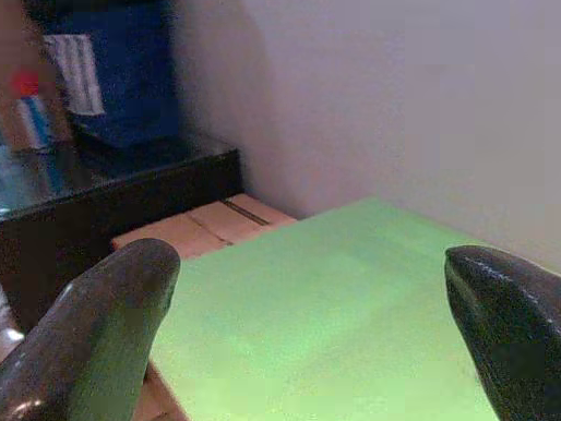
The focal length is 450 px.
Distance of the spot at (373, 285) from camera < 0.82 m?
Yes.
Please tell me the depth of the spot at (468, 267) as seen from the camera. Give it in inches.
4
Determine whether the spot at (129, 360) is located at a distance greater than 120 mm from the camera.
No.
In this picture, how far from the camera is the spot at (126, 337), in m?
0.07
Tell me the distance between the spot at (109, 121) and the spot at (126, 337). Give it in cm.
101
